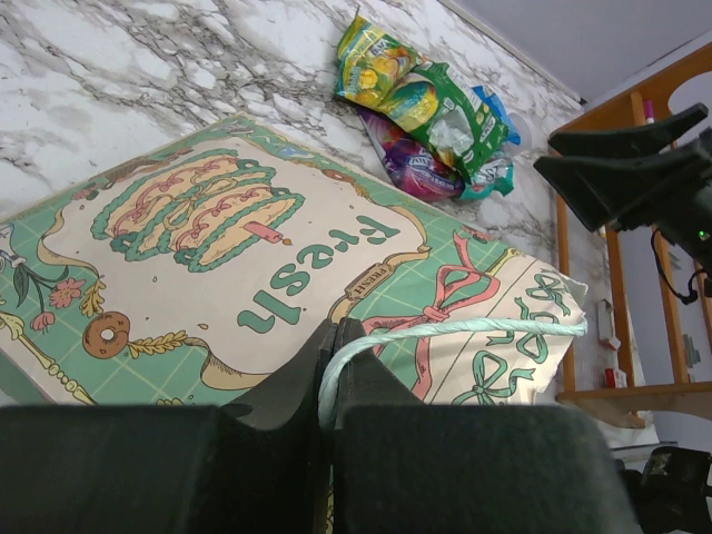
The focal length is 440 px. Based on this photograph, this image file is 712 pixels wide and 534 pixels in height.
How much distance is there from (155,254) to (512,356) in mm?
157

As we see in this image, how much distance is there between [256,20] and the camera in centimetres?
46.9

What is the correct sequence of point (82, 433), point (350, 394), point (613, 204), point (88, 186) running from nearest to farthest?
1. point (82, 433)
2. point (350, 394)
3. point (88, 186)
4. point (613, 204)

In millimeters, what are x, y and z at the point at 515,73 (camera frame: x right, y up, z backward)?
(291, 373, -812)

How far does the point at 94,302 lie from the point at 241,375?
0.080 metres

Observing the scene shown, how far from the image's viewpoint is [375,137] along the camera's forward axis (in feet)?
1.701

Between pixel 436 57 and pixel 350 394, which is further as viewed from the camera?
pixel 436 57

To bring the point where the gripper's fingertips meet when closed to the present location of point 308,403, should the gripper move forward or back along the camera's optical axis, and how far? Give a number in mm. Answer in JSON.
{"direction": "back", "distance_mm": 71}

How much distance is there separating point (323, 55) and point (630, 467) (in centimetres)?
71.7

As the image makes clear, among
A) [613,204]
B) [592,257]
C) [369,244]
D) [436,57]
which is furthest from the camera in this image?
[592,257]

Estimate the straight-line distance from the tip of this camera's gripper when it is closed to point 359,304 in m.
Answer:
0.023

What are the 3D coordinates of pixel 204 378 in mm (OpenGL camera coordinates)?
(-56, -38, -156)

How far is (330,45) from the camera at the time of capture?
0.529 metres

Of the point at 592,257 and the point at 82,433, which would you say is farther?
the point at 592,257

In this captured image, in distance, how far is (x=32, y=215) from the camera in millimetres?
222

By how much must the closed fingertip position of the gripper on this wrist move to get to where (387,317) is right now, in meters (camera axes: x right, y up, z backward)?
(0.017, 0.002, -0.015)

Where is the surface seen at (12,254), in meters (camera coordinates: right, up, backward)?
(-0.165, 0.009, -0.204)

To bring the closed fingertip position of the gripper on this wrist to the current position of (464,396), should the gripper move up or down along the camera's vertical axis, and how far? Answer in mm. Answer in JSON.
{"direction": "down", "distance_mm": 20}

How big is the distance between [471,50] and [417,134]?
35.2 centimetres

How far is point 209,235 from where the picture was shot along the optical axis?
0.200m

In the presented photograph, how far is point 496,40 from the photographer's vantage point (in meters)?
0.803

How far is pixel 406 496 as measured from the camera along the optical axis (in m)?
0.029

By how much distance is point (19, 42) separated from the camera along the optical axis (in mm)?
325

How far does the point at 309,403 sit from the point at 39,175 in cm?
33.3

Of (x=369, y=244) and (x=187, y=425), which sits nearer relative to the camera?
(x=187, y=425)

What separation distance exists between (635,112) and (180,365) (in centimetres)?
76.9

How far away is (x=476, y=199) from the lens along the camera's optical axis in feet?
2.031
